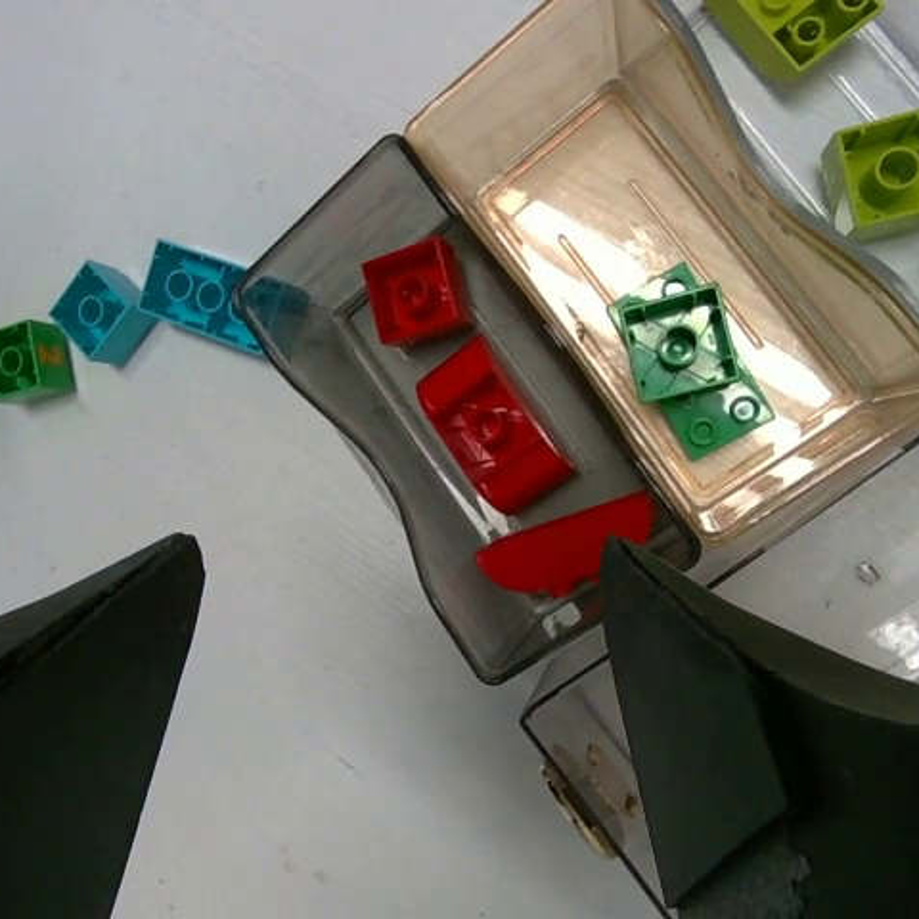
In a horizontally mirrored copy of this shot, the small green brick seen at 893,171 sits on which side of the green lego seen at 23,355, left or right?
Left

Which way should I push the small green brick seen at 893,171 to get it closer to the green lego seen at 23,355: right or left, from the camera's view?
Left

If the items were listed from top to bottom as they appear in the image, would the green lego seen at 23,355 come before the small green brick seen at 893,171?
No

